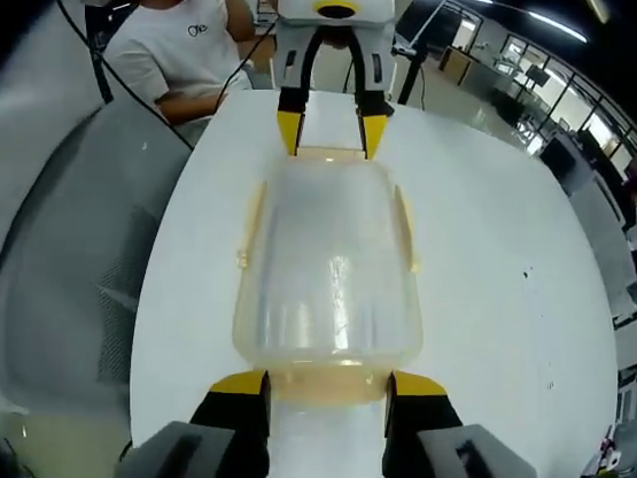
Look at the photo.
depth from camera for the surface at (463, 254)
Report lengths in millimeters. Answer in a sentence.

Measured from the camera, the surface at (463, 254) is 315 mm away.

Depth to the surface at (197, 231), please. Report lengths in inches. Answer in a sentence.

The depth of the surface at (197, 231) is 11.2 in.

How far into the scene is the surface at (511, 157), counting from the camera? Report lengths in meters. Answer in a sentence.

From the viewpoint of this photo, the surface at (511, 157) is 0.553 m away.

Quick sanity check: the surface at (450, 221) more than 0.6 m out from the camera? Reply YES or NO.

NO.

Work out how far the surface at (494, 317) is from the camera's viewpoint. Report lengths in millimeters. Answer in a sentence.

In this image, the depth of the surface at (494, 317) is roughly 265 mm.

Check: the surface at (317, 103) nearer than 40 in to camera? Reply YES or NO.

YES.

